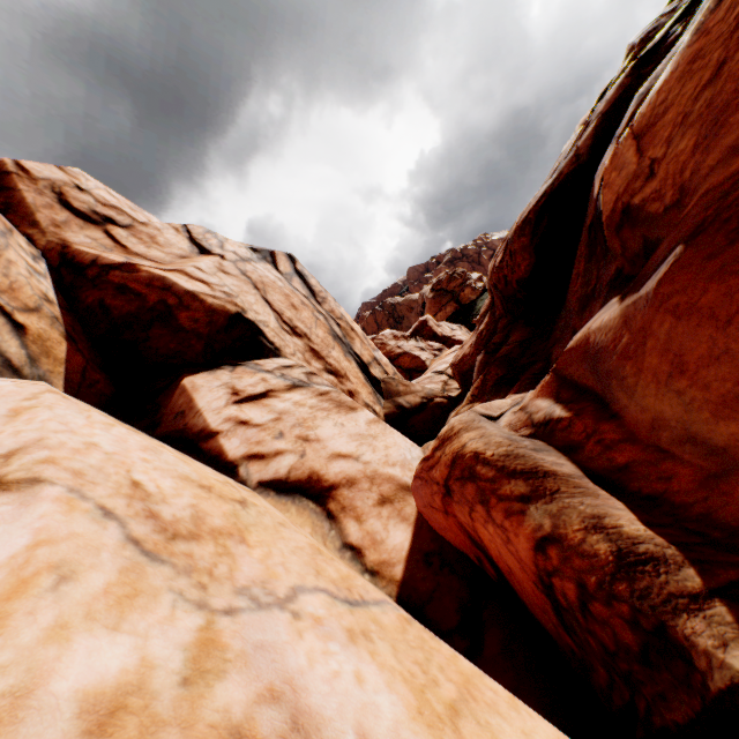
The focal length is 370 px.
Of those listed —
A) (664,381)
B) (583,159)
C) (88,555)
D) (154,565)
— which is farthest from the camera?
(583,159)

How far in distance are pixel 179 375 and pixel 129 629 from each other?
9.27 m

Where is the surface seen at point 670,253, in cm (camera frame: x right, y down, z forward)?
(318, -123, 391)

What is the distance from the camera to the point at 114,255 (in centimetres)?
1169

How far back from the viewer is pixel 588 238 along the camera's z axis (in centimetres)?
761

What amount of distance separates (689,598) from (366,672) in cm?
249

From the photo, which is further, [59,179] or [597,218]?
[59,179]

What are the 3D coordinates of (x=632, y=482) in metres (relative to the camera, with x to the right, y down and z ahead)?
(2.94, 1.26, 4.13)

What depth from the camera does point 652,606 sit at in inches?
115

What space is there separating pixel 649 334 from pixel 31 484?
600 cm

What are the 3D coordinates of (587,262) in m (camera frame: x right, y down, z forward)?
(4.59, -2.25, 7.79)

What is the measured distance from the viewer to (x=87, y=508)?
3123 mm

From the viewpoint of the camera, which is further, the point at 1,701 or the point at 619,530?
the point at 619,530

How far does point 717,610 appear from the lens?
2.56m

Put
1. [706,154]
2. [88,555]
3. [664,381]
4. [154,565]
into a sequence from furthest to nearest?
1. [706,154]
2. [664,381]
3. [154,565]
4. [88,555]

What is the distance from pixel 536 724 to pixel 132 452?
15.8ft

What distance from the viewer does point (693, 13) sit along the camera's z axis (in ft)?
23.4

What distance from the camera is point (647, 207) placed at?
5.04 meters

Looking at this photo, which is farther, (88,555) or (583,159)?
(583,159)

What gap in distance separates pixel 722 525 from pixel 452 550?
3.85m

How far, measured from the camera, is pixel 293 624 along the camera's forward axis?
304 centimetres

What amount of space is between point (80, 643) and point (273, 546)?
7.34 feet

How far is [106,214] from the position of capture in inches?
526
